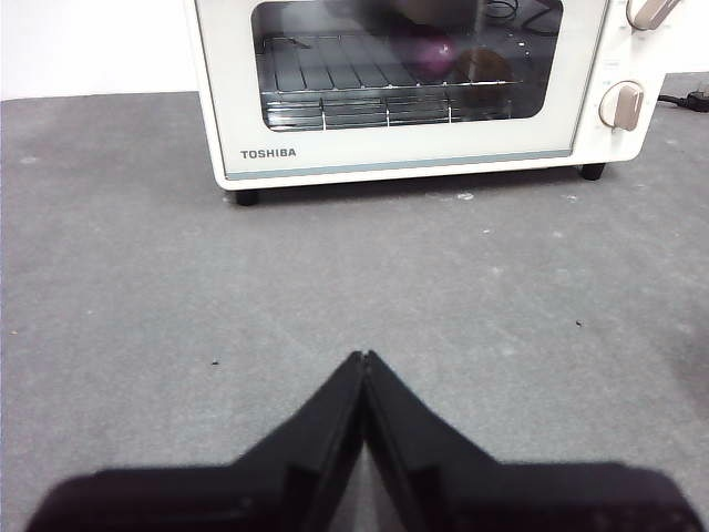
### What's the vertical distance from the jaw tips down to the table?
Approximately 4.5 inches

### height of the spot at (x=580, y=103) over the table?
Approximately 3.1 inches

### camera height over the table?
Approximately 8.3 inches

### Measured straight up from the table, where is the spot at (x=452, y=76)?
Approximately 4.1 inches

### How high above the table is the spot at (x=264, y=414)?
Approximately 0.0 inches

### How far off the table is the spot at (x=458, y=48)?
Approximately 4.9 inches

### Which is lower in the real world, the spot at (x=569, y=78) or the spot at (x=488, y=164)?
The spot at (x=488, y=164)

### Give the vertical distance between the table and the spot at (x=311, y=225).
Approximately 0.0 inches

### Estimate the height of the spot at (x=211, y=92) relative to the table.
Approximately 4.0 inches

